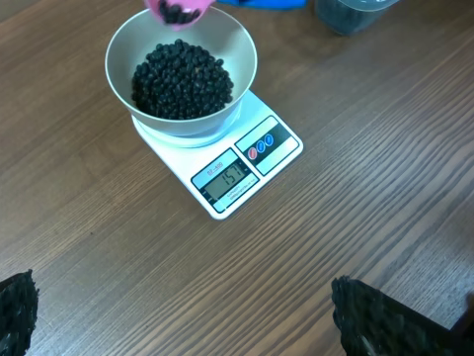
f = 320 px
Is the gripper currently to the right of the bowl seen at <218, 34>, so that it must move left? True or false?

false

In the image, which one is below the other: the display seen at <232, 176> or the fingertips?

the fingertips

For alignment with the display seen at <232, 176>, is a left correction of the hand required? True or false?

false

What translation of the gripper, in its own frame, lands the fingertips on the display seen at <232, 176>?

1.9 inches right, then 3.8 inches down, then 11.1 inches forward

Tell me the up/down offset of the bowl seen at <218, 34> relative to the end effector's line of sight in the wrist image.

2.3 inches up

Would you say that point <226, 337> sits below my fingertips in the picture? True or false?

true

